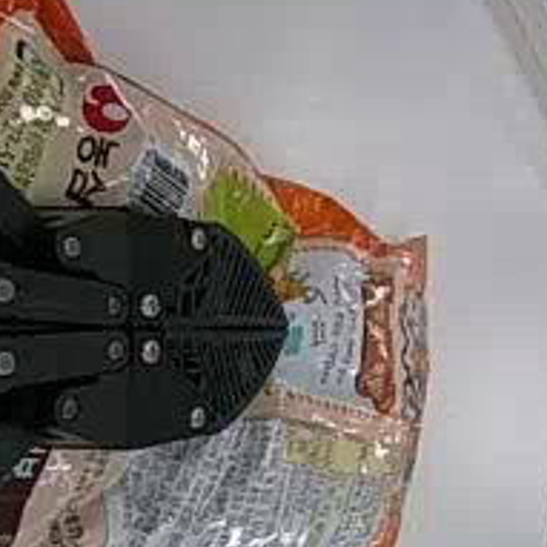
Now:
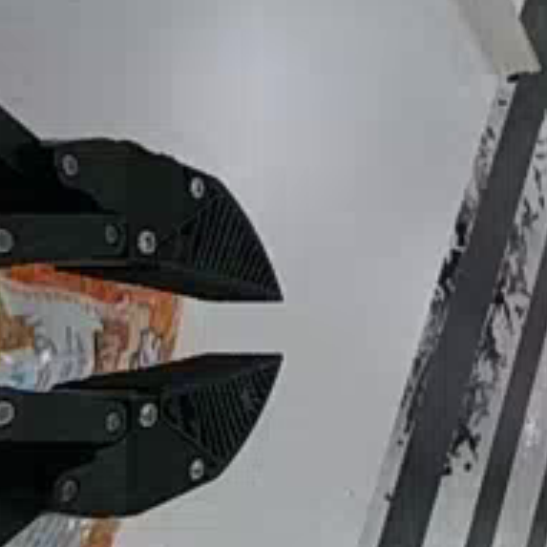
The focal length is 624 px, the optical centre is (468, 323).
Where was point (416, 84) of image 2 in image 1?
[541, 263]
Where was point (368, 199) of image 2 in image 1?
[504, 396]
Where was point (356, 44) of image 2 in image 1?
[492, 239]
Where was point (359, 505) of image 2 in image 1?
out of view
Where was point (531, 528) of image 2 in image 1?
out of view
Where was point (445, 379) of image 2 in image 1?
hidden
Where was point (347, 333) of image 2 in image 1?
out of view
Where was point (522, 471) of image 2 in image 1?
out of view
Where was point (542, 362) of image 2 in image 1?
out of view
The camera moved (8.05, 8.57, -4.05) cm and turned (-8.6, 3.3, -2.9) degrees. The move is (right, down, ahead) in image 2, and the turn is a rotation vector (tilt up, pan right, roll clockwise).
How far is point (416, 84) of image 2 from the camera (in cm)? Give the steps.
In image 1: (541, 263)
Lens distortion: small
Without the rotation = (541, 263) rotated by (8.6, -3.3, 2.9) degrees = (512, 170)
Shift in x = 512 - 416 = 96 px
Pixels from centre = 512 - 468 = 44 px
Depth = (focal length × move right - pixels from centre × move ahead) / shift = (624 × 8.05 - 44 × (-4.05)) / 96 = (5023.2 - (-178.2)) / 96 = 5201.4 / 96 = 54.2 cm
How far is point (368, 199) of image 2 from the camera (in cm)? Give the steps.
In image 1: (504, 396)
Lens distortion: small
Without the rotation = (504, 396) rotated by (8.6, -3.3, 2.9) degrees = (467, 303)
Shift in y = 303 - 199 = 104 px
Pixels from centre = 303 - 323 = -20 px
Depth = (focal length × move down - pixels from centre × move ahead) / shift = (624 × 8.57 - (-20) × (-4.05)) / 104 = (5347.68 - 81) / 104 = 5266.68 / 104 = 50.6 cm
